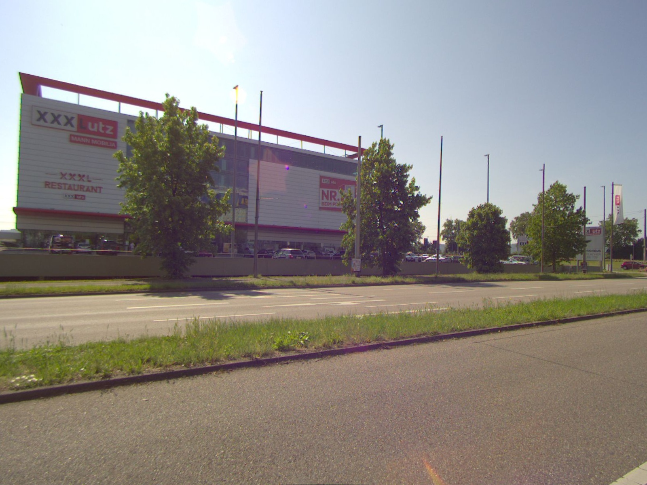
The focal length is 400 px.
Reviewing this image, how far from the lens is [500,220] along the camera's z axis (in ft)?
122

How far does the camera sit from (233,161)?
30.8m

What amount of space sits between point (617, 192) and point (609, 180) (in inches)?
72.8

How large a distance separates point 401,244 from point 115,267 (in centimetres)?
1958

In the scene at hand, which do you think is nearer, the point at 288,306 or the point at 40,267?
the point at 288,306

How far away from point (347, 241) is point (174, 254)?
1548 centimetres

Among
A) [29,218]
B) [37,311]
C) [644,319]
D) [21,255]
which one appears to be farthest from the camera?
[29,218]

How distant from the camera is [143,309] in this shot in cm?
1033

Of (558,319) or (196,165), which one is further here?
(196,165)

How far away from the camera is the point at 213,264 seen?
96.7ft

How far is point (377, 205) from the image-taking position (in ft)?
102

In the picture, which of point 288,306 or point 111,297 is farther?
point 111,297

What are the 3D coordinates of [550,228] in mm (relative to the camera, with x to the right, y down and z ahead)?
(25358, -1437, 44320)

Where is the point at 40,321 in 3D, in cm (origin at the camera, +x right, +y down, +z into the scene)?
(-585, 158, 825)

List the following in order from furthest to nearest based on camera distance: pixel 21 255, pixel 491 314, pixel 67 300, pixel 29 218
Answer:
pixel 29 218, pixel 21 255, pixel 67 300, pixel 491 314

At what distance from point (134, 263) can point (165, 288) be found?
1105 cm

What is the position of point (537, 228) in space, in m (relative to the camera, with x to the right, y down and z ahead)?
(24.53, -1.48, 45.45)

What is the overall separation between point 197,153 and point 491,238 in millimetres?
27319

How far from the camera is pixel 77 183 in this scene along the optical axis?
69633 mm

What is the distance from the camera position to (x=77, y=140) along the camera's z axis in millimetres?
69685

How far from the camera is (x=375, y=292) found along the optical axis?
1569cm

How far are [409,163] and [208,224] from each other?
626 inches

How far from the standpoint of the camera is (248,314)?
927 centimetres
